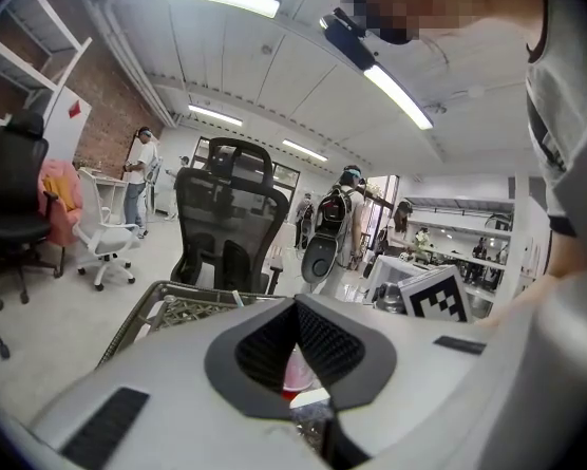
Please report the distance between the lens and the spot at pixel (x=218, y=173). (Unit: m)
0.414 m.
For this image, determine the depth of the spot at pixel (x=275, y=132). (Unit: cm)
260.7 cm.
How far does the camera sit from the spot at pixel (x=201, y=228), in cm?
53.5 cm.
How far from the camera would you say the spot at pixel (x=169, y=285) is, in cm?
31.2 cm.
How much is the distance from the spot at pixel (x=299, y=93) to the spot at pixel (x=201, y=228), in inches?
80.9 in.
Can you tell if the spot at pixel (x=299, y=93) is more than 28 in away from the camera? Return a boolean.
True
